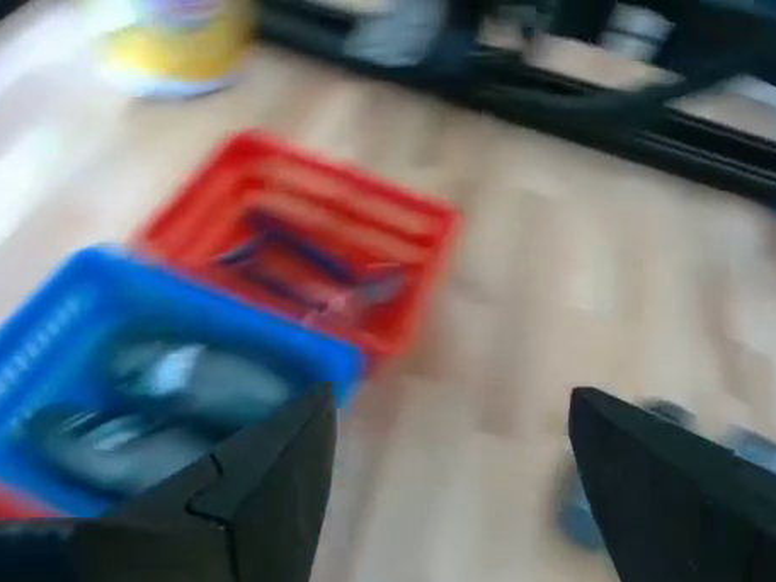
Which of the two, the red basket at pixel column 307, row 230 or the blue basket at pixel column 43, row 366, is closer to the fingers of the gripper?
A. the blue basket B. the red basket
A. the blue basket

